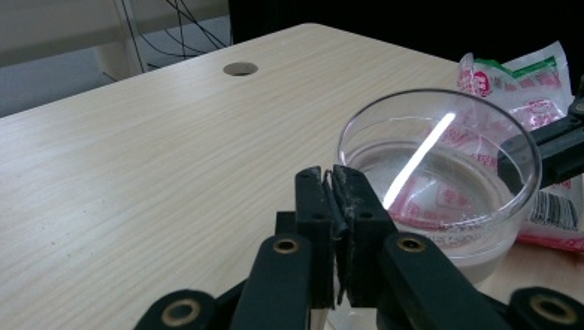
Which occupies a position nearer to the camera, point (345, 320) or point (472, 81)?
point (345, 320)

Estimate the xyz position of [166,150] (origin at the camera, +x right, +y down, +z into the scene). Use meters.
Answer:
(-0.123, -0.015, 0.320)

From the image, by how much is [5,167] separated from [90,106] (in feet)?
0.382

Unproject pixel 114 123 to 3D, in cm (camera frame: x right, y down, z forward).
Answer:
(-19.3, -4.5, 35.5)

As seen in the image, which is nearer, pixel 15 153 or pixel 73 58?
pixel 15 153

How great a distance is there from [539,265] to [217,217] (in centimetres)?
23.7

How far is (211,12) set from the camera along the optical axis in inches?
62.55

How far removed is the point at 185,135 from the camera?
0.342 meters

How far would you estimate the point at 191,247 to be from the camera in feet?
0.750

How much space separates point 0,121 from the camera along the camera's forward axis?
35.2 centimetres

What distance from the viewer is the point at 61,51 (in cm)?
126.0

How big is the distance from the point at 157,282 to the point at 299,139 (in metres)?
0.193

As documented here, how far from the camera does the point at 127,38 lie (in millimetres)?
1408

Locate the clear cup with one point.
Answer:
(441, 178)

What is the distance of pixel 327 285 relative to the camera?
77 mm

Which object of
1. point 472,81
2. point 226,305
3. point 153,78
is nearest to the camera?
point 226,305

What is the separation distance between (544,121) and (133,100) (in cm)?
42.1

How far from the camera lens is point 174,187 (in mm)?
278
